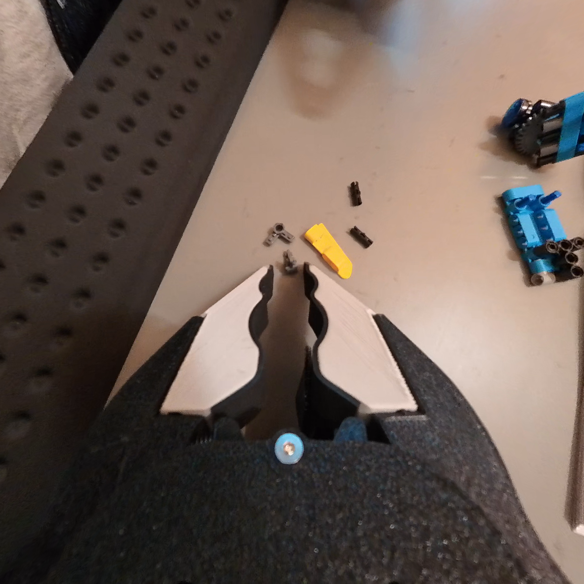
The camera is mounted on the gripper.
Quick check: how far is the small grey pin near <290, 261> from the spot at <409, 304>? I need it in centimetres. Looks like 7.8 centimeters.
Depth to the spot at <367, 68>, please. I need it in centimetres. I'd estimate 19.1 centimeters.
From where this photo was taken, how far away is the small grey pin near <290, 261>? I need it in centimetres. Estimated at 15.4 centimeters.
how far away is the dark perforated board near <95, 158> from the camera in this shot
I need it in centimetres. The dark perforated board near <95, 158> sits about 14.7 centimeters away.
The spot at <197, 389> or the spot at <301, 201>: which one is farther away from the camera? The spot at <301, 201> is the farther one.
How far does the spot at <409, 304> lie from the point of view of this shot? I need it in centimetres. That's 15.1 centimeters.
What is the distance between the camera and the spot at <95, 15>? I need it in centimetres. It's 16.0 centimeters away.
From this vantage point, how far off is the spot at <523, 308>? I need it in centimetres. Around 14.9 centimeters.
